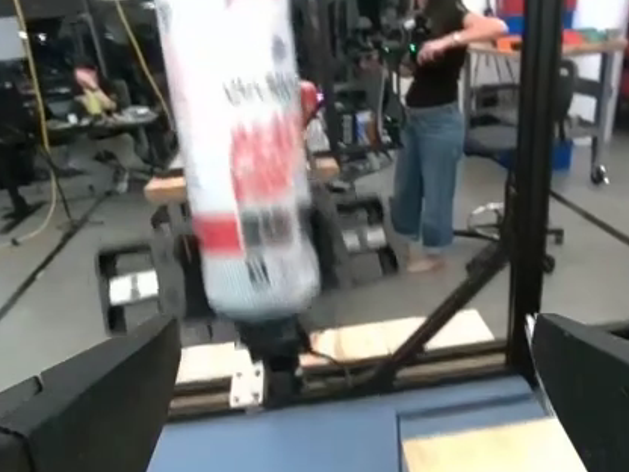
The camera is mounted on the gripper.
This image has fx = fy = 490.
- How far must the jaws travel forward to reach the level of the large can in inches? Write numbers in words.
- five inches
